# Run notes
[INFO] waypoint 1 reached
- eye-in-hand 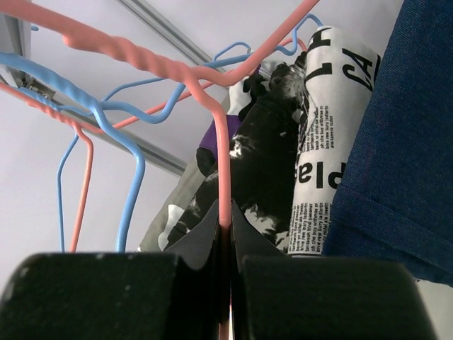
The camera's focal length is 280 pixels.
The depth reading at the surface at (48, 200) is 0.577 m.
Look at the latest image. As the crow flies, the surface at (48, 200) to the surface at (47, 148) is 0.110 m.
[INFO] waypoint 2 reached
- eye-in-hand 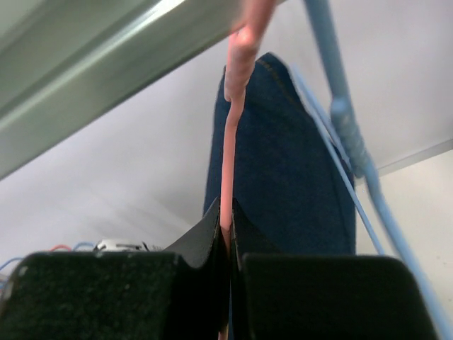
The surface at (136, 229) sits 0.602 m from the camera.
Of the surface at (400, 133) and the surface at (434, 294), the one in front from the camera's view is the surface at (434, 294).
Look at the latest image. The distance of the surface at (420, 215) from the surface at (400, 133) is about 0.147 m.
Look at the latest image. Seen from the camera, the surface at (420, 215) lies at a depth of 0.449 m.
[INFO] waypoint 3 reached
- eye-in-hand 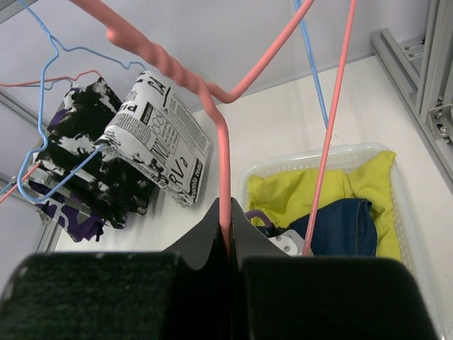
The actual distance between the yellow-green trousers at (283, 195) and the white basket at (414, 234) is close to 0.203 m.
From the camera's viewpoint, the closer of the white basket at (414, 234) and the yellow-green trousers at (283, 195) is the white basket.
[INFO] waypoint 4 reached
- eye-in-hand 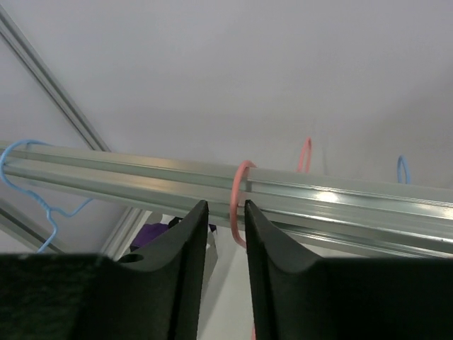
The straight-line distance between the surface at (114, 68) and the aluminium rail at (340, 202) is 0.533 m.
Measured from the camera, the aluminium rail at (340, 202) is 0.143 m away.
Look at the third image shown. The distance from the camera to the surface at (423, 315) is 0.031 m.
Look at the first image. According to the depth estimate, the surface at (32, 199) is 0.560 m from the camera.
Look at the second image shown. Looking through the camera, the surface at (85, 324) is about 0.030 m away.
